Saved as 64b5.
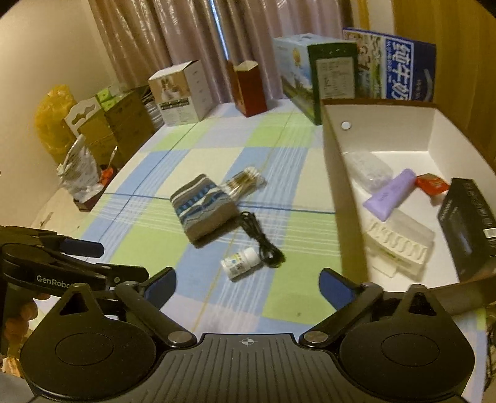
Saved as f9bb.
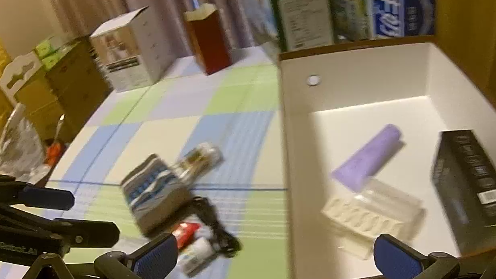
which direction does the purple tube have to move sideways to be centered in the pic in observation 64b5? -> Left.
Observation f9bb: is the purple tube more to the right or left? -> Right.
